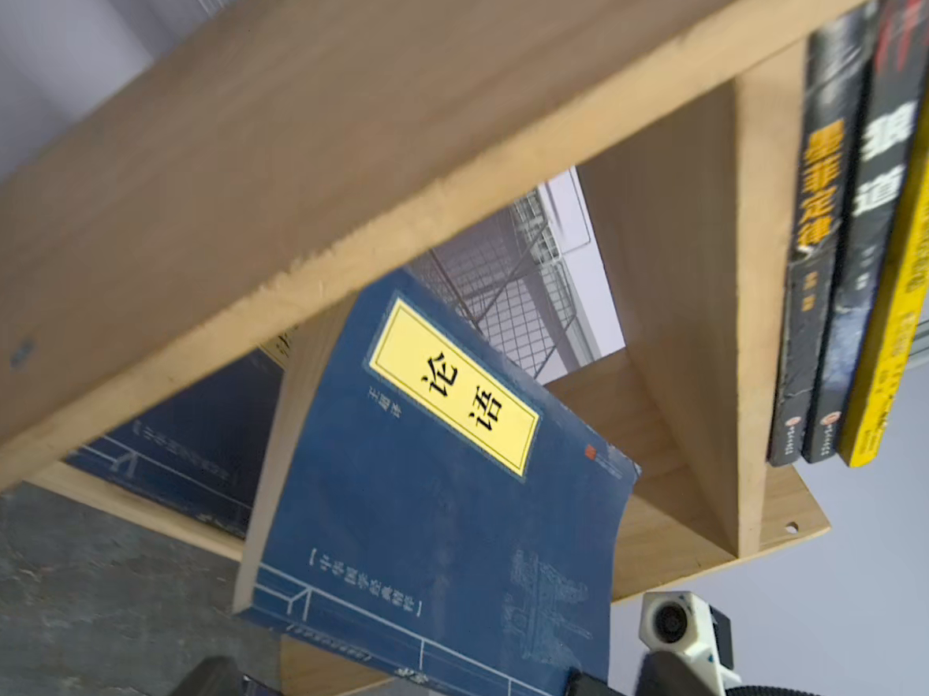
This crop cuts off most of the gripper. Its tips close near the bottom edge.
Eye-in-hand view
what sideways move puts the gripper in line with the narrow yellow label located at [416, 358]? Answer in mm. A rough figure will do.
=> 2 to the left
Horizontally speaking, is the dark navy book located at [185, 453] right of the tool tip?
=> No
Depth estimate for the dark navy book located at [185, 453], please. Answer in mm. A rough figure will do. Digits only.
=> 196
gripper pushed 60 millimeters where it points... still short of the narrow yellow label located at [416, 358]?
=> Yes
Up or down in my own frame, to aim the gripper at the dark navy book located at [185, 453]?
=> down
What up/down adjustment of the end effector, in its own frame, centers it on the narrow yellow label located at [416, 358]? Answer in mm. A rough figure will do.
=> 5 up
